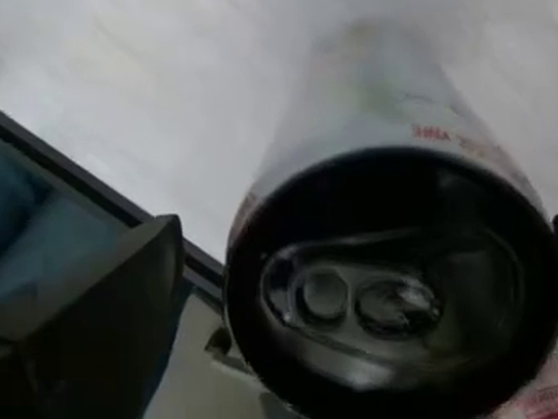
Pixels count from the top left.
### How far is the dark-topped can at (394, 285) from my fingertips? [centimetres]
2.4cm

